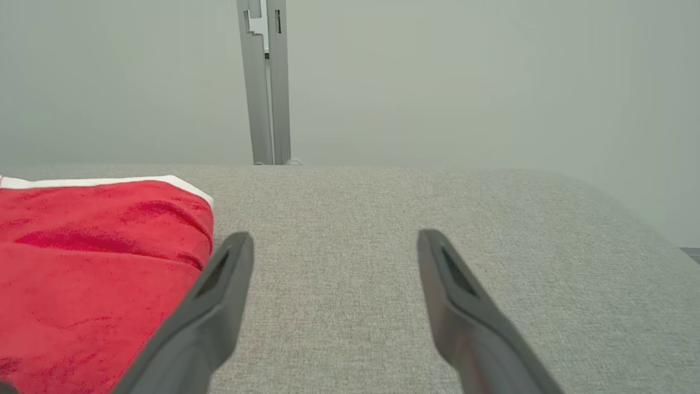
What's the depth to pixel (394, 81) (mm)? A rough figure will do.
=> 723
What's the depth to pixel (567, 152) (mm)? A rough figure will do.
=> 790
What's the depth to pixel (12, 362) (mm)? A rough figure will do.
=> 171
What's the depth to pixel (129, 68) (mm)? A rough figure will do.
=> 685
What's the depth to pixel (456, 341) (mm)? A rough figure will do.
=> 82
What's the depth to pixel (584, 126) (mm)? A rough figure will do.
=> 766
